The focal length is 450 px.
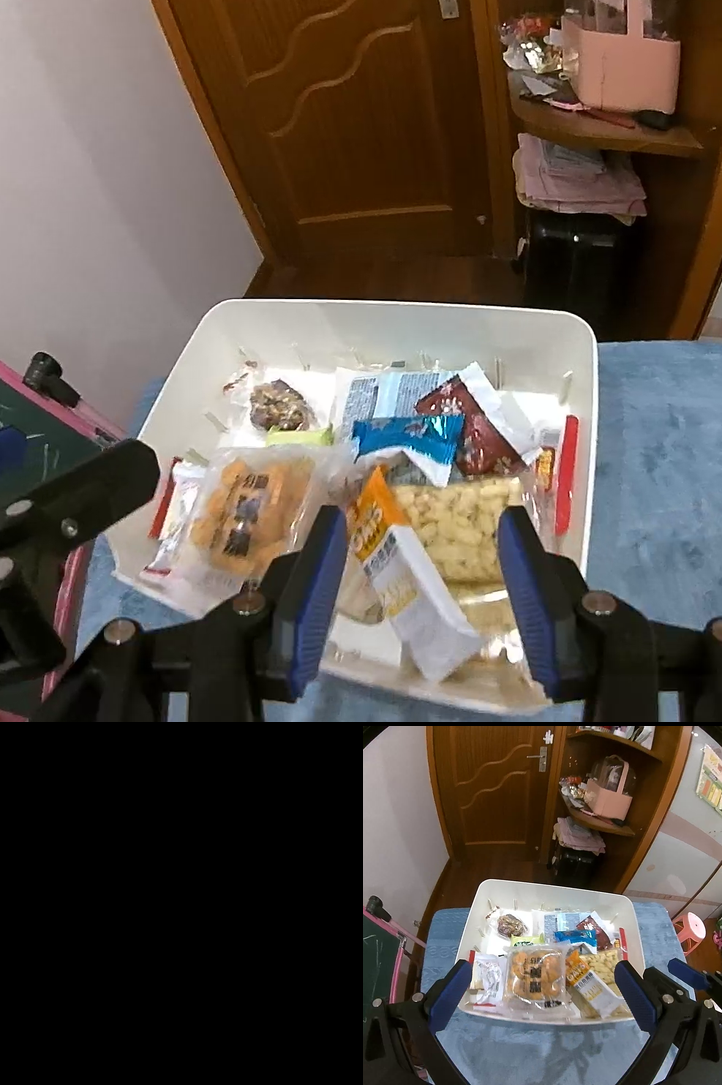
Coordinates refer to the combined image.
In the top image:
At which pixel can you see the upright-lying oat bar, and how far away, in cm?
(407,569), 22.2 cm

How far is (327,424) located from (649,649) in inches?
13.23

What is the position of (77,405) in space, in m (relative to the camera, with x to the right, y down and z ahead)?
(-0.450, 0.058, 0.601)

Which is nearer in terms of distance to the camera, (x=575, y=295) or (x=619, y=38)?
(x=619, y=38)

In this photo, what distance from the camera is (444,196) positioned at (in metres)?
1.341

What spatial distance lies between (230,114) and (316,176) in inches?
14.41

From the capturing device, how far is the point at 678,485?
0.257m

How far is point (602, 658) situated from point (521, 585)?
0.105ft

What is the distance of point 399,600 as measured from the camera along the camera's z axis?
0.219 metres

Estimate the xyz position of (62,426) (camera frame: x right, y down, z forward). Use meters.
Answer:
(-0.468, 0.087, 0.577)

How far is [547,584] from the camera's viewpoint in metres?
0.078

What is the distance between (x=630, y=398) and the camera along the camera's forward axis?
0.312m

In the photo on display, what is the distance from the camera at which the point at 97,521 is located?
89mm

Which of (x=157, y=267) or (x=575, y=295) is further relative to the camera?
(x=157, y=267)

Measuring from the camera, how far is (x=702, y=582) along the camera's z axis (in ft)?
0.683

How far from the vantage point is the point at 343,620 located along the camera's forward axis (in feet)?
0.886

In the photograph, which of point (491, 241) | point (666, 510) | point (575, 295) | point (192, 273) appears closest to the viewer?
point (666, 510)

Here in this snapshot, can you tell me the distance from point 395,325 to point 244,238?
1360 millimetres
